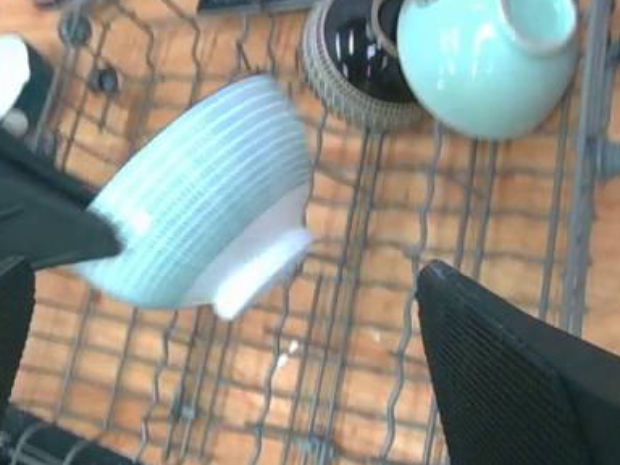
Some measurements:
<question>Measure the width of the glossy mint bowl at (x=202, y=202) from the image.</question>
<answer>9.1cm</answer>
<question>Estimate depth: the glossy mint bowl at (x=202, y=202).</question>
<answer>23.6cm</answer>
